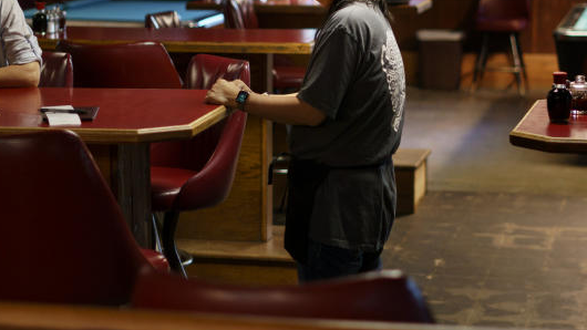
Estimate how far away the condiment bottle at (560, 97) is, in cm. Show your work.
Opposite edges: (559, 71), (559, 124)
Real span ≈ 15.6 cm
Span in the image = 124 - 71 = 53 px
Focal length ≈ 1230 px
Depth = focal length × real span / span in the image = 1230 × 15.6 / 53 = 362.0 cm
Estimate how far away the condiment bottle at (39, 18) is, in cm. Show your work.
Opposite edges: (40, 1), (39, 35)
Real span ≈ 16.3 cm
Span in the image = √((40 - 39)² + (35 - 1)²) = 34 px
Depth = focal length × real span / span in the image = 1230 × 16.3 / 34 = 589.7 cm
